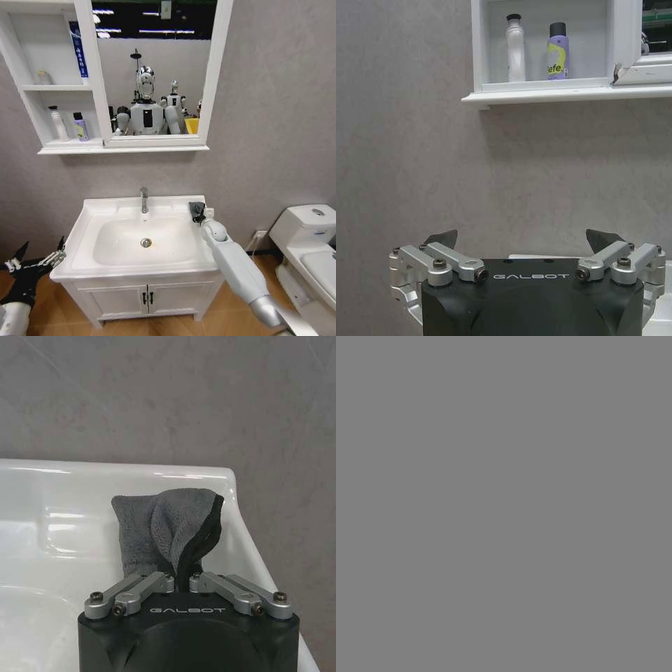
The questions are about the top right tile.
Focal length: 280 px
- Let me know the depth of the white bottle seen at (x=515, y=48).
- 0.557 m
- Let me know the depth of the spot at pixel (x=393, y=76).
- 0.669 m
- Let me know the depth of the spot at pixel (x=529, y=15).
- 0.640 m
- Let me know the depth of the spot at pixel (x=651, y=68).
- 0.483 m
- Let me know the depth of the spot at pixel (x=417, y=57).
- 0.654 m
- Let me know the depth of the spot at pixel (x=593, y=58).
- 0.630 m
